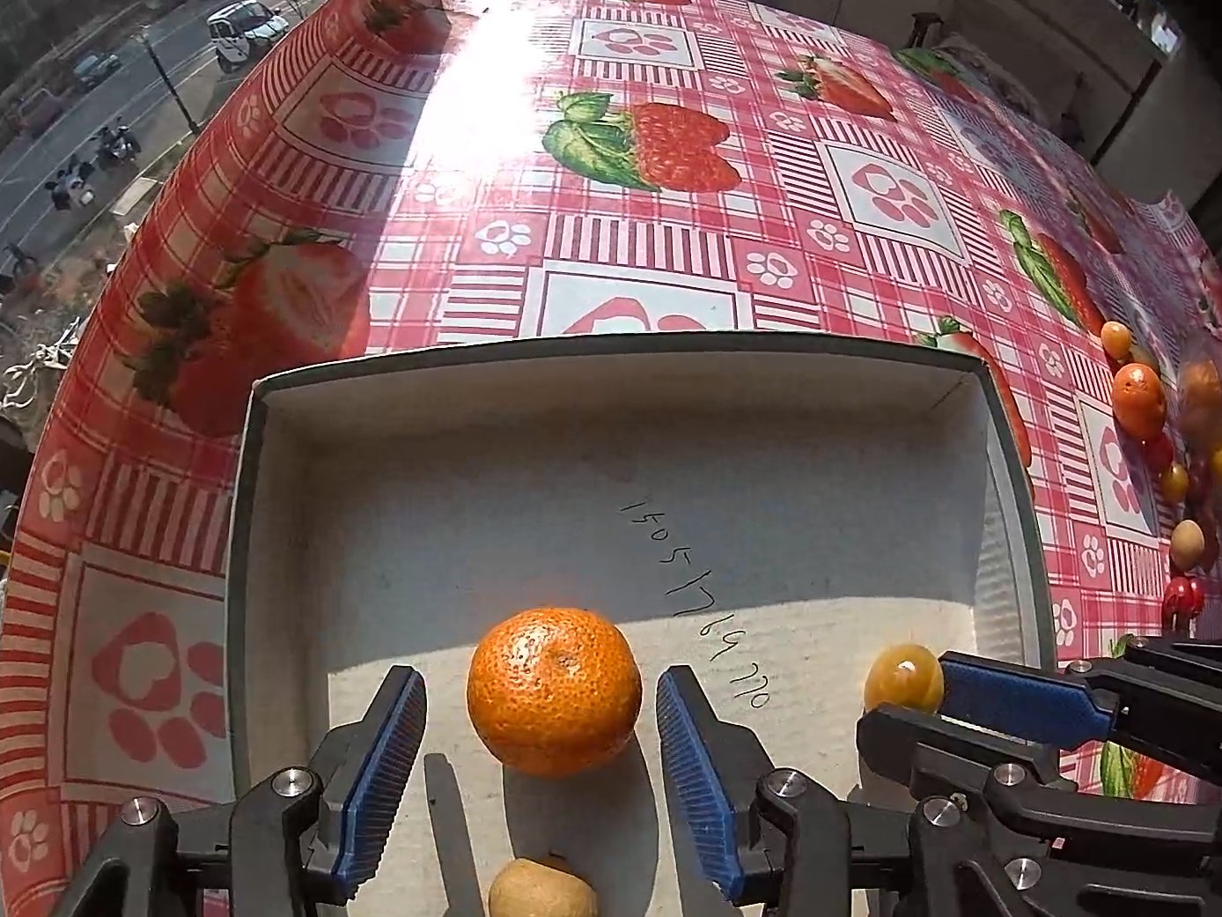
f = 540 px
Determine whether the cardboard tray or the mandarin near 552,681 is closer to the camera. the mandarin
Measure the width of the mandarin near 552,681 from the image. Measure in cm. 3.5 cm
